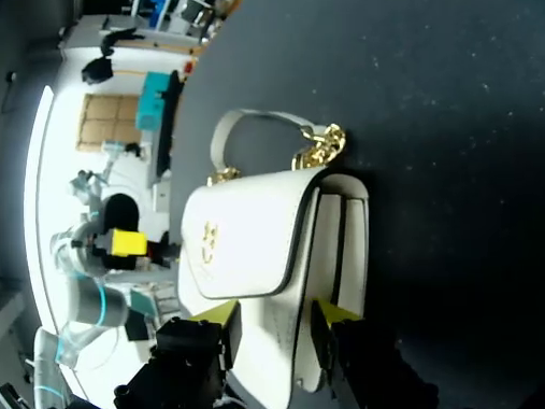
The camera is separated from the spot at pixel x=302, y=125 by 15.5 centimetres.
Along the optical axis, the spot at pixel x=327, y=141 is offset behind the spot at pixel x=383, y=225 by 2.4 centimetres.
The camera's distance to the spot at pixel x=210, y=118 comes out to 35.7 centimetres.
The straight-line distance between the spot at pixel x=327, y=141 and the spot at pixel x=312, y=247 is 7.0 centimetres.
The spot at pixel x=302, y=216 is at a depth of 9.7 centimetres.
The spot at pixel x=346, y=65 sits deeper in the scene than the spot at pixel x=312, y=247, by 3.4 centimetres.
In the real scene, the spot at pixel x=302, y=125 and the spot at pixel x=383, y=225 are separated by 8.9 centimetres, point to point.
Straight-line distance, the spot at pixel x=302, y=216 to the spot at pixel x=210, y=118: 32.3 centimetres.
